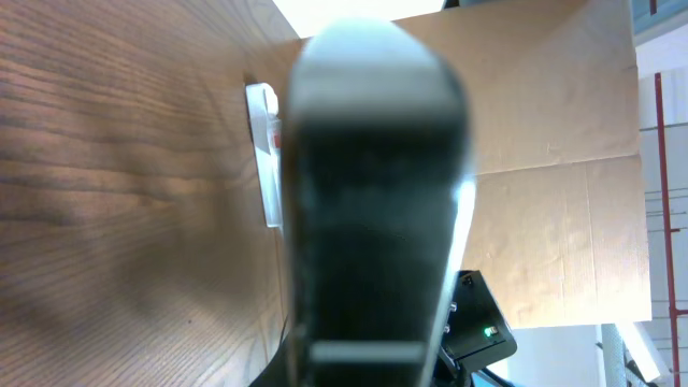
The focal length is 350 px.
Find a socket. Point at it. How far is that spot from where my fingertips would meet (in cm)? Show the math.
Where the fingertips would meet: pixel (343, 317), depth ~ 9.5 cm
Socket: pixel (261, 151), depth ~ 50.2 cm
Forward = object depth - fingertip depth = 50.2 - 9.5 = 40.7 cm
Right of the fingertips ~ -12.1 cm
Down from the fingertips ~ -9.5 cm
Distance = sqrt(forward**2 + right**2 + down**2) = sqrt(40.7**2 + (-12.1)**2 + (-9.5)**2) = 43.5 cm
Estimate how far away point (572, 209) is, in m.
0.859
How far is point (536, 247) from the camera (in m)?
0.886
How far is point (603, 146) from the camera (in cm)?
82.8
